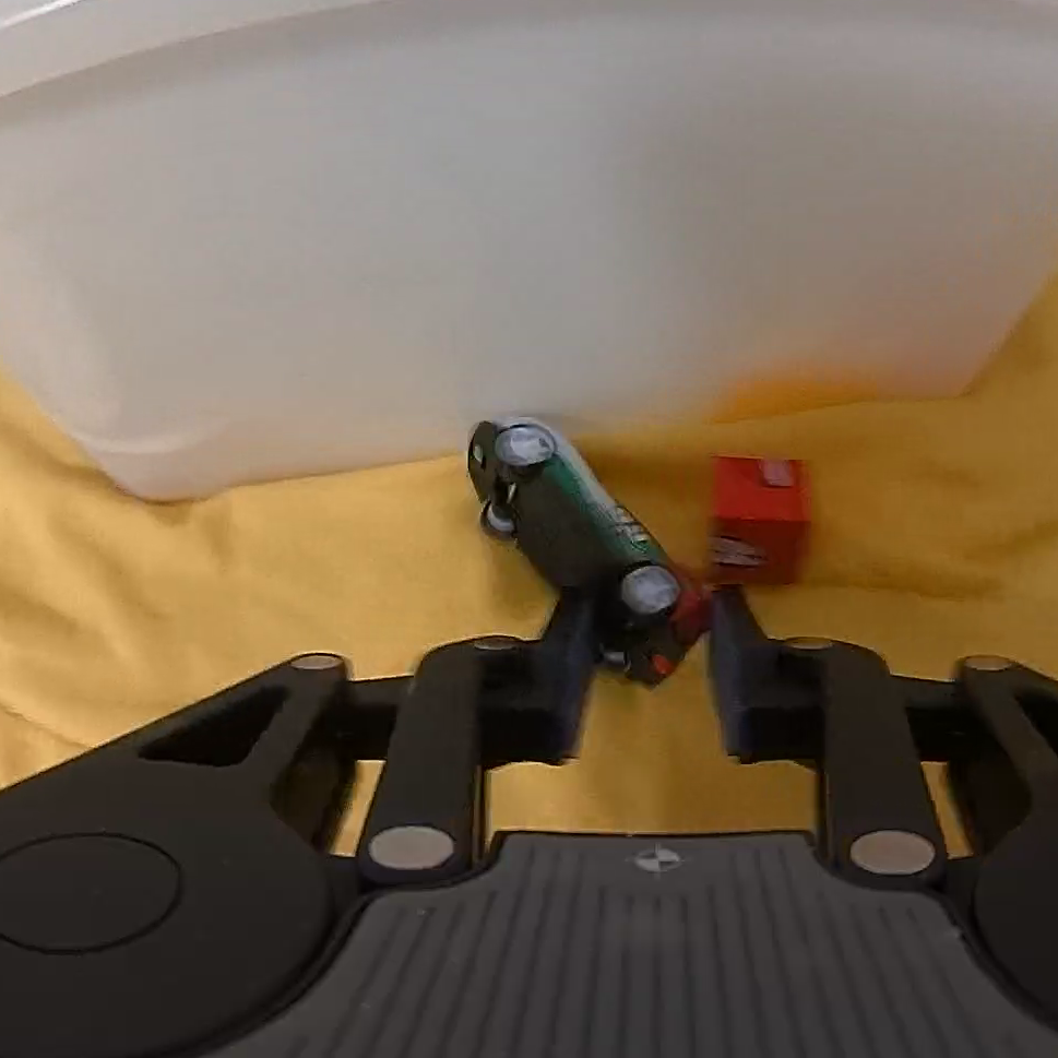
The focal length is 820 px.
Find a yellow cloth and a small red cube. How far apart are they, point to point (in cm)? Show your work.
Yellow cloth: at (105, 554), depth ≈ 16.5 cm
Small red cube: at (760, 518), depth ≈ 16.8 cm
Gap across the image ≈ 15.6 cm
Depth gap = 16.8 - 16.5 = 0.3 cm
Total distance = √(gap across the image² + depth gap²) = √(15.6² + 0.3²) = 15.6 cm
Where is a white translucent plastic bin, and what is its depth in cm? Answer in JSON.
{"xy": [486, 173], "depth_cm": 11.7}
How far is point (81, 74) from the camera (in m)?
0.081
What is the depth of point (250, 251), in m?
0.119
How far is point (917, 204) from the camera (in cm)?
14.1
